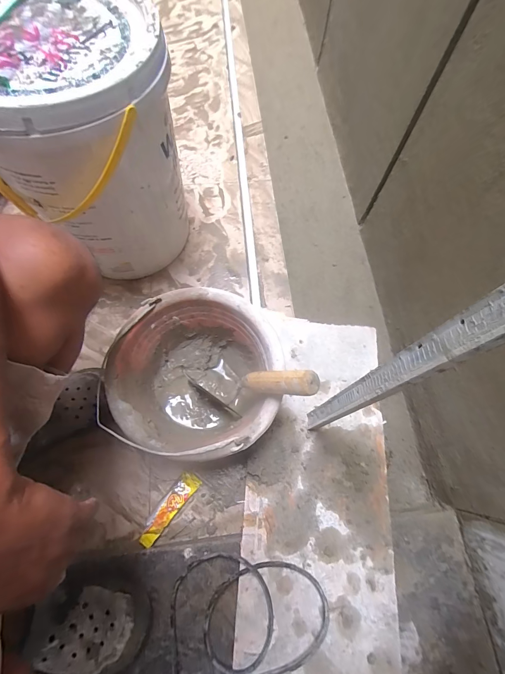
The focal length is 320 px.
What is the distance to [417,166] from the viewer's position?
1.799ft

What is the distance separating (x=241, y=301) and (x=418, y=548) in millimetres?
483

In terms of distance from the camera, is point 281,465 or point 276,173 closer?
point 281,465

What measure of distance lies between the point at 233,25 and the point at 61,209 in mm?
1020

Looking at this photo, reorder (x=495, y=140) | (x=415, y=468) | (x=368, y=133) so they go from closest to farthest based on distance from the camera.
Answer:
(x=495, y=140), (x=415, y=468), (x=368, y=133)

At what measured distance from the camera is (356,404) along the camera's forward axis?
374 mm

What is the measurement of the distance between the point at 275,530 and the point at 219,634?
15.9cm

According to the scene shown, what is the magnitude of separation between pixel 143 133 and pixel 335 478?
0.59m

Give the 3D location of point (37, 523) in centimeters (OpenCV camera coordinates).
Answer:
(-15.4, 13.4, 22.6)

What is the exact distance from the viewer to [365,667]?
0.44 m

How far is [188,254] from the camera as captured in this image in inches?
27.80

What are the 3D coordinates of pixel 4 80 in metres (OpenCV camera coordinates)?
(-0.280, -0.289, 0.357)

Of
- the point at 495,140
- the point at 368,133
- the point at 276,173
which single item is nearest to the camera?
the point at 495,140

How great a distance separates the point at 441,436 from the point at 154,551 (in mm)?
508

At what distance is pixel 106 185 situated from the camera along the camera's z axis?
1.460 feet

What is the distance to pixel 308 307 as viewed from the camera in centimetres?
72.5

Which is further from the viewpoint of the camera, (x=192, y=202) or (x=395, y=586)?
(x=192, y=202)

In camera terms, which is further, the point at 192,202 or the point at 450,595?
the point at 192,202

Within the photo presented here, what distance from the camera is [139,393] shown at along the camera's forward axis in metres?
0.50

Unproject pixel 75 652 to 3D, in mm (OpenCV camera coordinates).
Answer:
(-234, 416, 417)

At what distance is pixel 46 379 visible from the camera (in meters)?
0.31

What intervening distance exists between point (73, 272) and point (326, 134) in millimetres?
891

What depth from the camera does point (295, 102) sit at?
968mm
